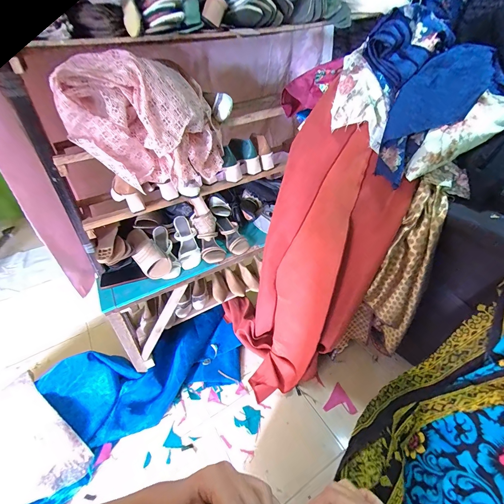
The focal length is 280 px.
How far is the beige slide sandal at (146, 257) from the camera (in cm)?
105.1
